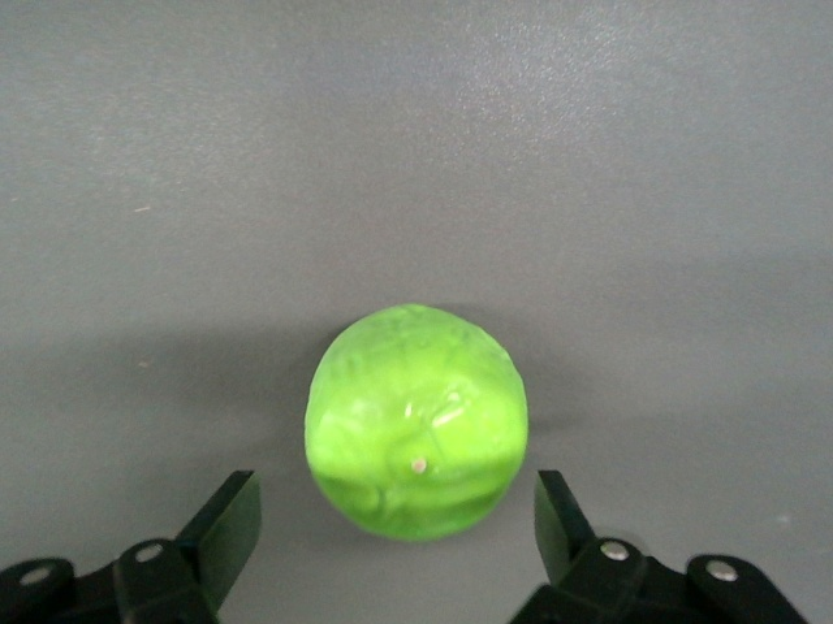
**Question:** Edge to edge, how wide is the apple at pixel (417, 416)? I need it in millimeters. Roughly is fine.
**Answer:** 65 millimeters, roughly.

